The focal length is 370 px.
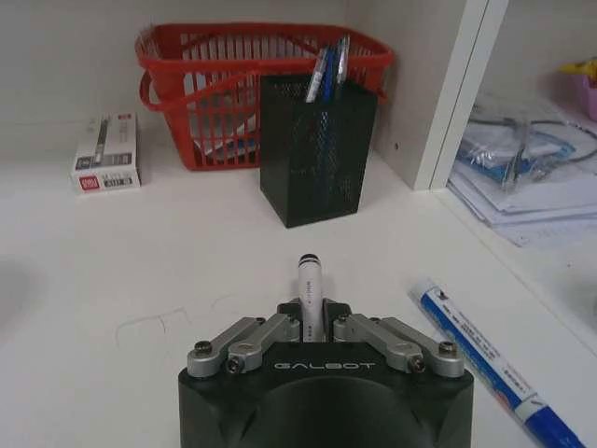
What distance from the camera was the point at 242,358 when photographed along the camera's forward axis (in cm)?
11.8

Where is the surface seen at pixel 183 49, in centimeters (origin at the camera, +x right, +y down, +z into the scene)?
(-13.4, -21.5, 44.0)

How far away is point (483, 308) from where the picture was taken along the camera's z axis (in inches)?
10.05

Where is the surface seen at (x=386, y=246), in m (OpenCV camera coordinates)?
(0.077, 0.016, 0.303)

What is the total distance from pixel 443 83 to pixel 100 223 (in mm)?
317

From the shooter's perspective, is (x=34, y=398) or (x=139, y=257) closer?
(x=34, y=398)

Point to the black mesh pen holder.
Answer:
(317, 149)

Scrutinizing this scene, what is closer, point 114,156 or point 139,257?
point 139,257

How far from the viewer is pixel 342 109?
26.8 cm

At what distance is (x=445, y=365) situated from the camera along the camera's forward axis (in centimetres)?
11.8

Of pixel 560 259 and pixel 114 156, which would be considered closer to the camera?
pixel 560 259

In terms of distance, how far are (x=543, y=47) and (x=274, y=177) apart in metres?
0.548

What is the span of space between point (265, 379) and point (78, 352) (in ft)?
0.511

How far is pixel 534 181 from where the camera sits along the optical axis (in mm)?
370

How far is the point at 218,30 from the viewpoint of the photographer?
443mm

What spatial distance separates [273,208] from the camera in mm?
339

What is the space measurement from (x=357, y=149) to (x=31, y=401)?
26.6cm

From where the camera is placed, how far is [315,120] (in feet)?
0.870
